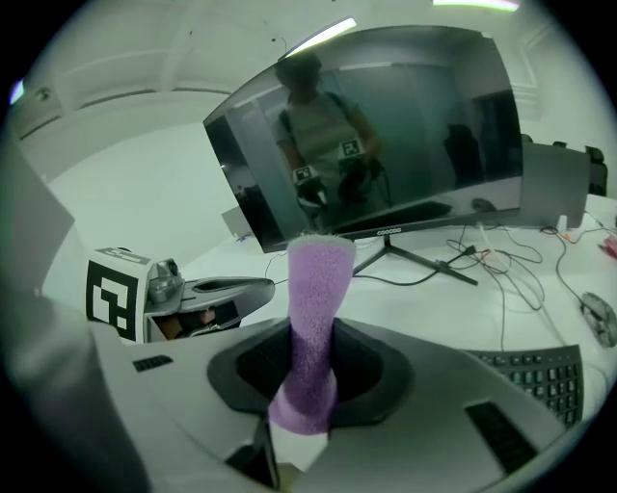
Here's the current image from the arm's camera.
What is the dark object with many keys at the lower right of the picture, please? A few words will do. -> A black computer keyboard
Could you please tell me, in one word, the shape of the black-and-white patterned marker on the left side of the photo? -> Square
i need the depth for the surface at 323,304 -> 9.5 cm
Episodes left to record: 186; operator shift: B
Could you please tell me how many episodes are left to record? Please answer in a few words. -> 186 episodes
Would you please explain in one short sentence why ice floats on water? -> Ice floats because it is less dense than liquid water.
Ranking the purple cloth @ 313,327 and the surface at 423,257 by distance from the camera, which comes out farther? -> the surface at 423,257
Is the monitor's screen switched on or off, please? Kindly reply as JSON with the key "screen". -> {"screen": "off"}
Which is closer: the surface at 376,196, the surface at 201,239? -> the surface at 376,196
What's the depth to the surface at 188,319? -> 9.9 cm
